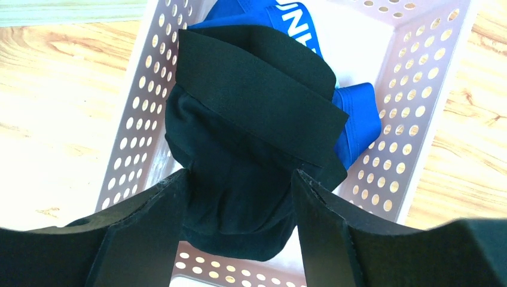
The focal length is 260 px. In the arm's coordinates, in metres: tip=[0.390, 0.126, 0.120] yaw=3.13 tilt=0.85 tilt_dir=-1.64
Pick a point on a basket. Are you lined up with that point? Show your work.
Basket: at (398, 38)
Where the gripper would land if lowered vertically: (240, 175)
Error right in the picture ≈ 0.153 m
Error up in the picture ≈ 0.118 m
Picture right, in the arm's axes = (cos(yaw), sin(yaw)) = (cos(3.13), sin(3.13)) = (-1.000, 0.012)
Picture up, in the arm's axes = (-sin(yaw), cos(yaw)) = (-0.012, -1.000)
Move = error right × picture right + error up × picture up = 0.153 × (-1.000, 0.012) + 0.118 × (-0.012, -1.000) = (-0.154, -0.116) m
Goal = tip + move = (0.390, 0.126) + (-0.154, -0.116) = (0.236, 0.010) m
Length of the move = √((-0.154)² + (-0.116)²) = 0.193 m
Lined up (within 0.02 m)? 0.193 ≥ 0.02, so no
